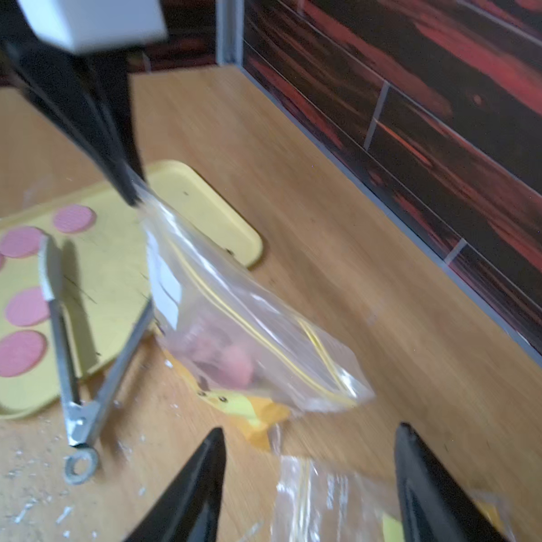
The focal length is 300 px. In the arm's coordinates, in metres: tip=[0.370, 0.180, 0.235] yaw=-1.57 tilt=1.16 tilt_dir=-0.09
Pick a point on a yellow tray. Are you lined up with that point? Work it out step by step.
Yellow tray: at (106, 292)
Spot straight below the gripper: (248, 499)
Gap right in the image ≈ -0.182 m
Gap up in the image ≈ 0.174 m
Image right, in the arm's axes = (cos(yaw), sin(yaw)) = (cos(-1.57), sin(-1.57)) = (0.001, -1.000)
Image up, in the arm's axes = (-sin(yaw), cos(yaw)) = (1.000, 0.001)
Move = gap right × image right + gap up × image up = -0.182 × (0.001, -1.000) + 0.174 × (1.000, 0.001) = (0.174, 0.182) m
New position = tip + move = (0.370, 0.180) + (0.174, 0.182) = (0.544, 0.362) m
Length of the move = √(0.174² + 0.182²) = 0.252 m
Lined up (within 0.02 m)? 0.252 ≥ 0.02, so no
